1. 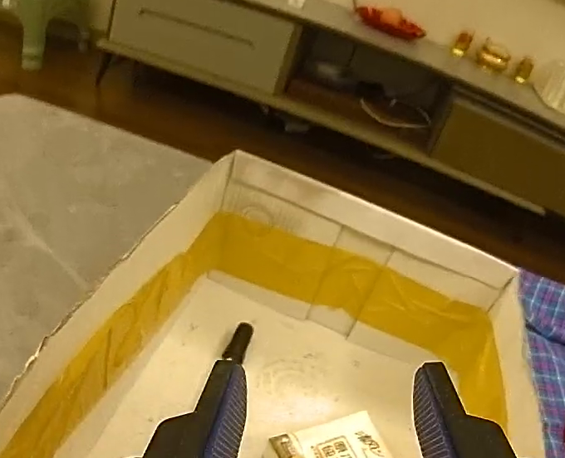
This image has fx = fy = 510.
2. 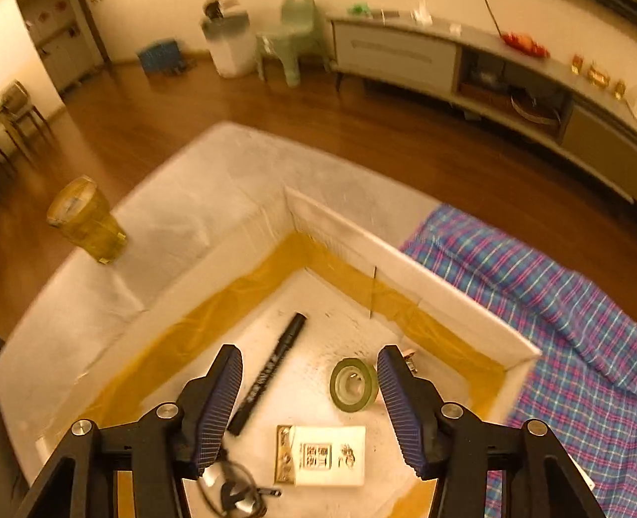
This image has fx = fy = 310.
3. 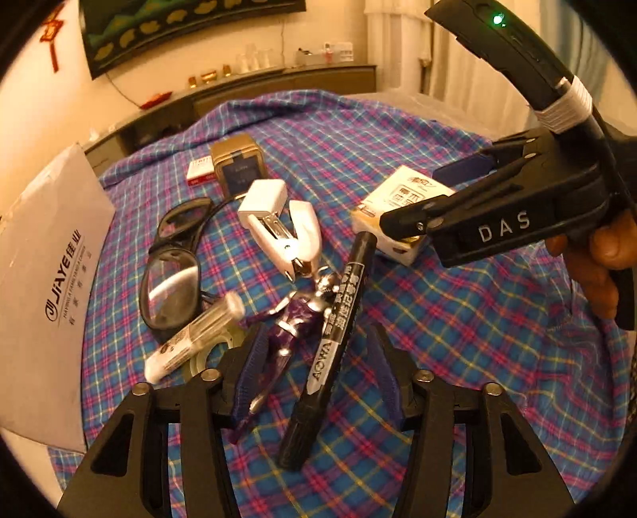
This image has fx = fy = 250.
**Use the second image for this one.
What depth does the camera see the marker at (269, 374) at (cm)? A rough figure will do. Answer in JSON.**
{"answer_cm": 26}

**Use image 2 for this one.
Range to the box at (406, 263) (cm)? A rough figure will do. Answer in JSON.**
{"answer_cm": 19}

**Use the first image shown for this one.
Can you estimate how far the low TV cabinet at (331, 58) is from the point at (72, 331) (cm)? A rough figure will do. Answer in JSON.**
{"answer_cm": 167}

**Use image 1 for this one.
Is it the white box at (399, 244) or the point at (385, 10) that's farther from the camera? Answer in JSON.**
{"answer": "point at (385, 10)"}

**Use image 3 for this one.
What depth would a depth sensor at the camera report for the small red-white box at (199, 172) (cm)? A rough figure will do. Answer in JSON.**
{"answer_cm": 25}

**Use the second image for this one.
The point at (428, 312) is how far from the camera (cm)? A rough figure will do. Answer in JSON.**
{"answer_cm": 21}

